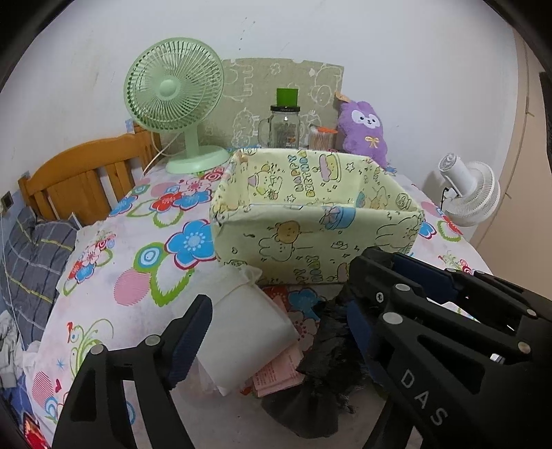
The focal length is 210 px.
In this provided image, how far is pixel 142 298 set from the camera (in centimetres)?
20.1

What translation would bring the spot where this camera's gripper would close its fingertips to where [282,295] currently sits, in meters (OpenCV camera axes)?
(0.005, 0.021, 0.086)

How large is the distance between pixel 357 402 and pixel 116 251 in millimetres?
353

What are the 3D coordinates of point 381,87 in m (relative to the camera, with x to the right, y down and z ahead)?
(0.330, -0.495, 0.487)

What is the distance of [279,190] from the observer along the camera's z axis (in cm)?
30.3

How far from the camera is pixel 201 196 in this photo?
36.5 cm

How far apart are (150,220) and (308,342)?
305 millimetres

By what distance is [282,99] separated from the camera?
0.414m

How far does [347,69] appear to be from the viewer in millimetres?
455

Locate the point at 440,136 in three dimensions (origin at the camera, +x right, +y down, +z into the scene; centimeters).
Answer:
(65.2, -42.2, 58.9)

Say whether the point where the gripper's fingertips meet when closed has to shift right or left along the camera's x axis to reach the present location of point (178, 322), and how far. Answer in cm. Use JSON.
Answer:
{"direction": "left", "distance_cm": 4.3}

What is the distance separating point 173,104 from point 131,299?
0.353 metres

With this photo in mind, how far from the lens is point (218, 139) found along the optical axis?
22.83 inches

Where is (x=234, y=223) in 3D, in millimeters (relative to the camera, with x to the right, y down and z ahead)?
(-34, -14, 160)

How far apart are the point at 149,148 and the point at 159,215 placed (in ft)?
1.182

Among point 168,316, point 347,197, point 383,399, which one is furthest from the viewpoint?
point 347,197

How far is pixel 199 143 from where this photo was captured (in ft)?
1.894

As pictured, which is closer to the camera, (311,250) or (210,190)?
(311,250)

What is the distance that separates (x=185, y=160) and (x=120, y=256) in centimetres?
31.4

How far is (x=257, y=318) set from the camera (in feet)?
0.438

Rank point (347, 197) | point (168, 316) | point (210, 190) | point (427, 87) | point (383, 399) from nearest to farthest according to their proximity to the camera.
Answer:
1. point (383, 399)
2. point (168, 316)
3. point (347, 197)
4. point (210, 190)
5. point (427, 87)

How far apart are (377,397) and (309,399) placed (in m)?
0.079

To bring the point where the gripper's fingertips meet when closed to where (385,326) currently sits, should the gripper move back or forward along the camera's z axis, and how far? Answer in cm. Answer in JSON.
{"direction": "back", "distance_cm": 7.4}

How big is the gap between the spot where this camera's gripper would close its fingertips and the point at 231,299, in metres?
0.039

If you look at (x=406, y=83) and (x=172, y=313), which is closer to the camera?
(x=172, y=313)

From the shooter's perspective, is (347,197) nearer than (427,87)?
Yes

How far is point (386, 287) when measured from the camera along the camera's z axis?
0.092 meters
